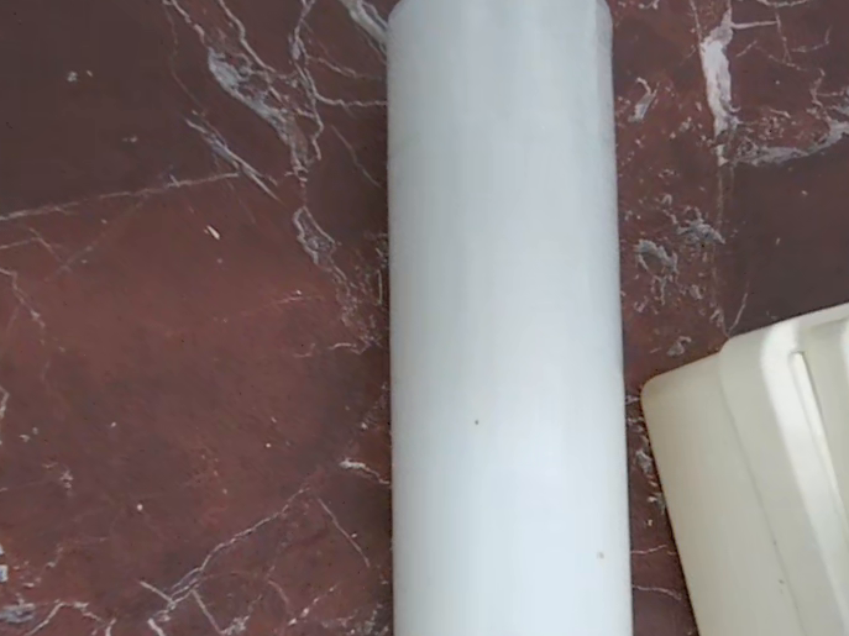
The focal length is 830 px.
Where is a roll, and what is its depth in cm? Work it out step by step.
Location: (509, 583)
Edge pixels: (393, 560), (629, 554)
Size in pixels = sqrt((629 - 393)^2 + (560 - 554)^2) = 236 px
Real size ≈ 6.3 cm
Depth = focal length * real size / size in pixels = 830 * 6.3 / 236 = 22.2 cm
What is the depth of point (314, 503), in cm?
25.6
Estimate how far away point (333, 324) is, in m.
0.262
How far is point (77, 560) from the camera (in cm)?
24.0
